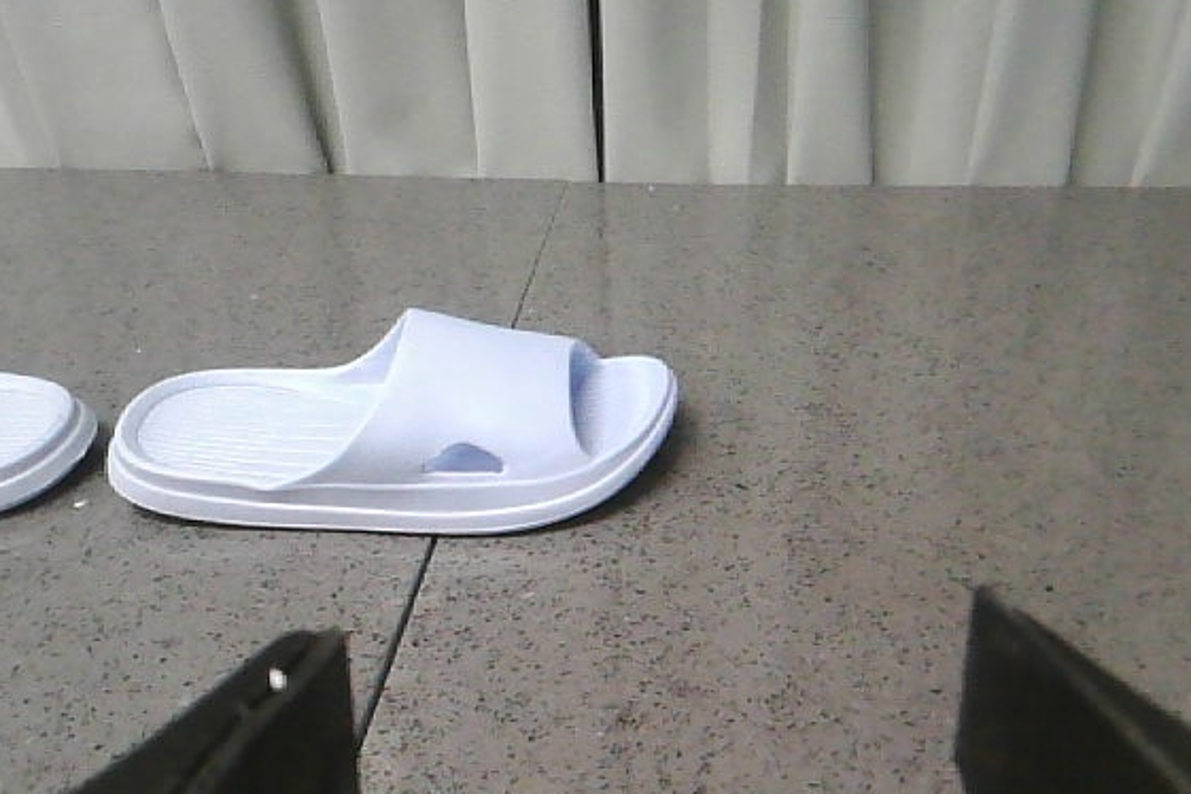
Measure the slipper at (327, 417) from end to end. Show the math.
Real size ~ 22.9 cm
Endpoints: (126, 409), (664, 432)
Size in the image = sqrt((664 - 126)**2 + (432 - 409)**2) = 538 px
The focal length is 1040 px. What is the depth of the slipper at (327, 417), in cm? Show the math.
Depth = focal length * real size / size in the image = 1040 * 22.9 / 538 = 44.3 cm
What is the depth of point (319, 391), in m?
0.47
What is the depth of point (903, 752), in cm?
33.1
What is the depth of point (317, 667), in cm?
10.4
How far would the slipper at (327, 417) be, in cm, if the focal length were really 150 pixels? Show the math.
Depth = focal length * real size / size in the image = 150 * 22.9 / 538 = 6.4 cm
